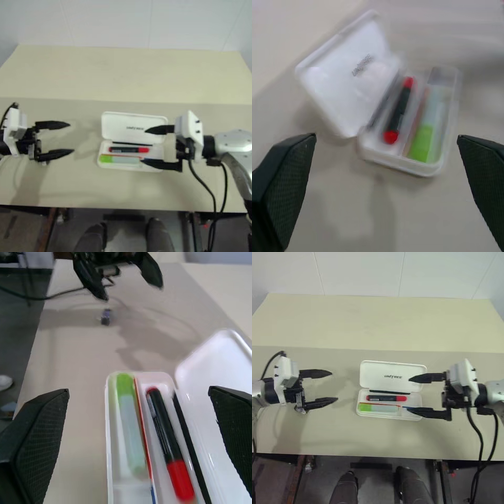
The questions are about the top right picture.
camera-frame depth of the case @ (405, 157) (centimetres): 21.5
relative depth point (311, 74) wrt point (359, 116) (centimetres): -4.6
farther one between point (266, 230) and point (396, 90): point (396, 90)
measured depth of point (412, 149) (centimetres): 21.9
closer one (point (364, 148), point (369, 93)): point (364, 148)
